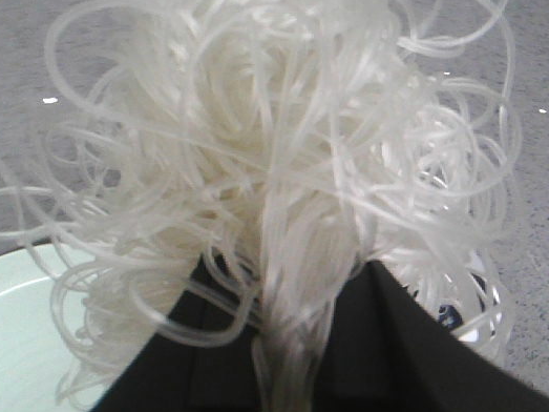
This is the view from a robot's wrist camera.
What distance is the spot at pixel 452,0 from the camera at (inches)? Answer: 15.6 inches.
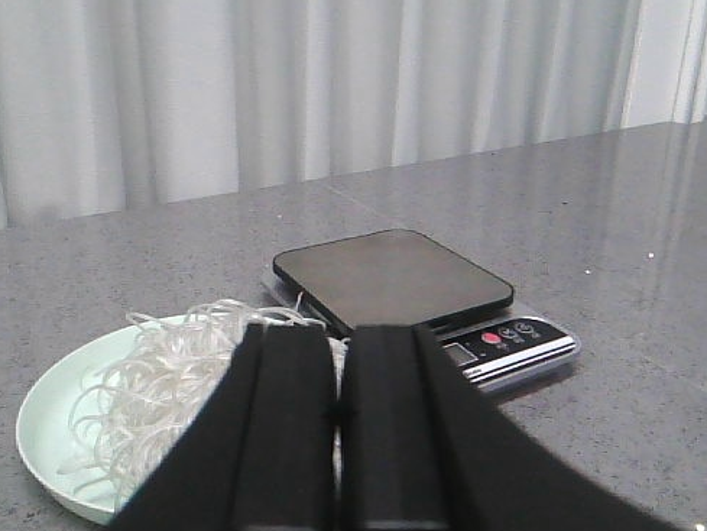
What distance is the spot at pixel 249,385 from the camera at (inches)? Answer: 3.8 inches.
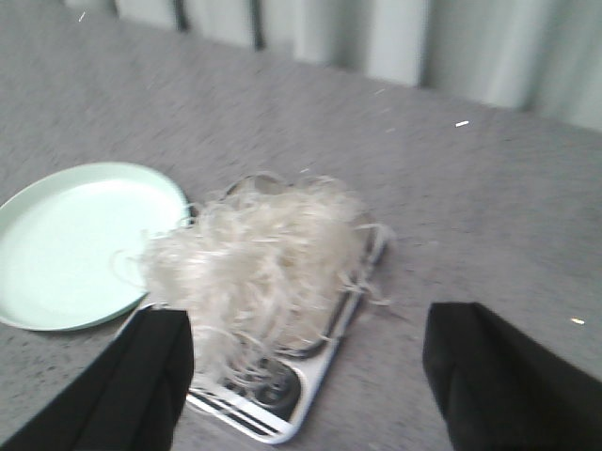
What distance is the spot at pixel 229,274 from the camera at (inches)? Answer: 11.8 inches.
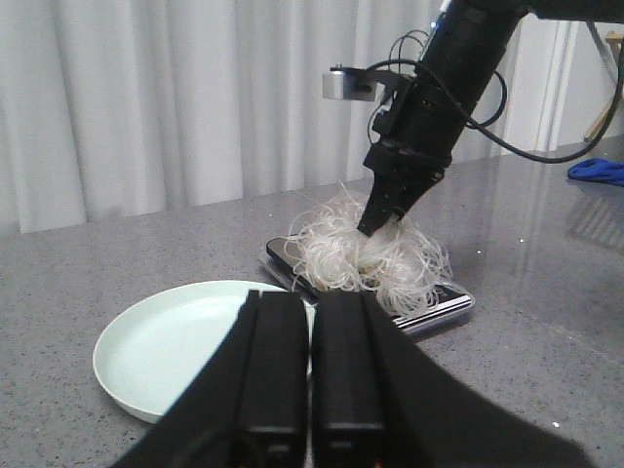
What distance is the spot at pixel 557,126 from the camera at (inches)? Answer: 46.1 inches.
